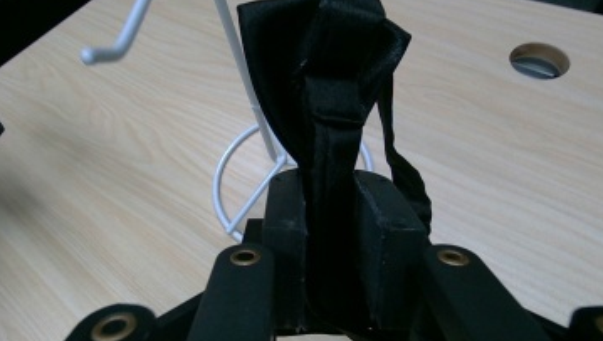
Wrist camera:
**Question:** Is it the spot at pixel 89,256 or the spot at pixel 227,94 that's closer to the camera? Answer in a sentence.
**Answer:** Of the spot at pixel 89,256 and the spot at pixel 227,94, the lower depth value goes to the spot at pixel 89,256.

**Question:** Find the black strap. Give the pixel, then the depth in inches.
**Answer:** 341,84, 3 in

